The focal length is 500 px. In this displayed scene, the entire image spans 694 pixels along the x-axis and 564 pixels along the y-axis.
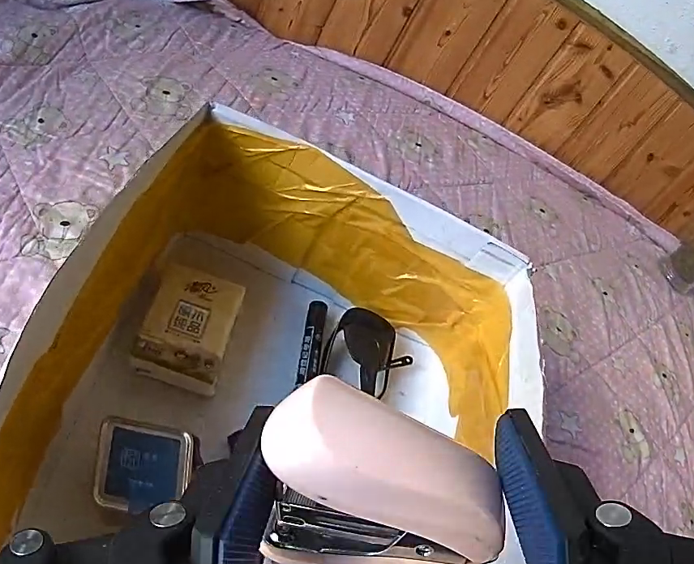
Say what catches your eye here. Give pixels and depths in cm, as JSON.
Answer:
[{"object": "pink stapler", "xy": [383, 474], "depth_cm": 9.5}, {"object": "box", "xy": [520, 389], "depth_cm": 25.0}]

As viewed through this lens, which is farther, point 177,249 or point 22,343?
point 177,249

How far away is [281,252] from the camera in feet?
1.158

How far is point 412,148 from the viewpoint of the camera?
0.547 meters

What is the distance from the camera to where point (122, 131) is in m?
0.396

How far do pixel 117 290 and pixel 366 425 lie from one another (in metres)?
0.215

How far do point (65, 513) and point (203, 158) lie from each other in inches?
8.86

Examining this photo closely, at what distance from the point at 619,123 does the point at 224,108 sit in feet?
1.841

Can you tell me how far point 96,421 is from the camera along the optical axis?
10.03 inches

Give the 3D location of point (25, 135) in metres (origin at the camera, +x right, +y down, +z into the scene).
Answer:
(-0.279, -0.125, 0.351)

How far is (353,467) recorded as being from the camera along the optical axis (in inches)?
3.68

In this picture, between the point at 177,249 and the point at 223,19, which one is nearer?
the point at 177,249

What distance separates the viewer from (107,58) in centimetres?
43.6

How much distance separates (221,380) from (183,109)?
0.896 feet

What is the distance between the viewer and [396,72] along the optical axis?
0.613m

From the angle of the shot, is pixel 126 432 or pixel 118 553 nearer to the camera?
pixel 118 553

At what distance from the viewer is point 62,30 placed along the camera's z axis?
418mm

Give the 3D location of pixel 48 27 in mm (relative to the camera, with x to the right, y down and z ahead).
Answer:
(-322, -267, 408)
